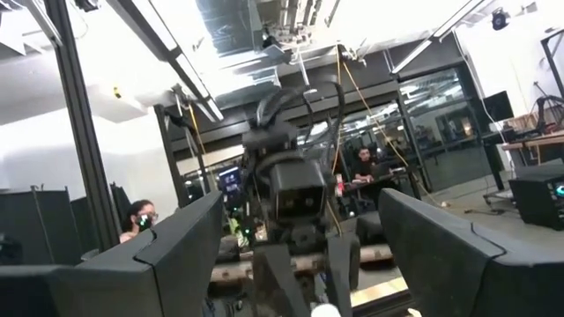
[INFO] the spot at pixel (138,151) observed depth (metres): 3.4
[INFO] the spot at pixel (303,59) distance to camera (metres): 4.4
[INFO] Distance (the spot at pixel (283,50), the spot at pixel (138,151)) (metres): 2.2
